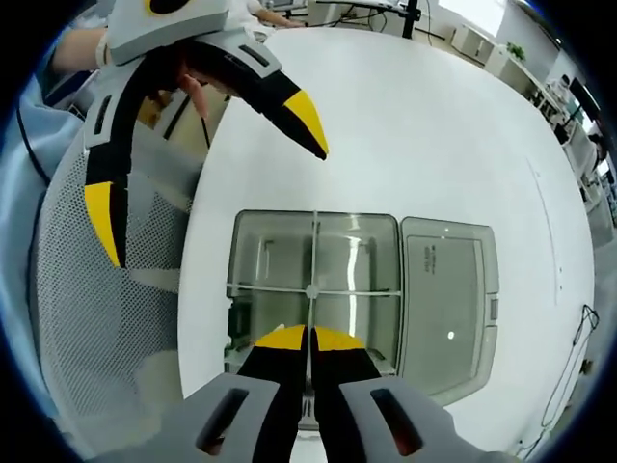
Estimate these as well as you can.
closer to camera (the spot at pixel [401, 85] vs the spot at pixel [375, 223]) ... spot at pixel [375, 223]
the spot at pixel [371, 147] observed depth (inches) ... 8
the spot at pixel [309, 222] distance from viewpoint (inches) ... 6
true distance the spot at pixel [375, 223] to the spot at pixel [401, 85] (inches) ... 11
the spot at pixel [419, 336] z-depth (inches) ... 5
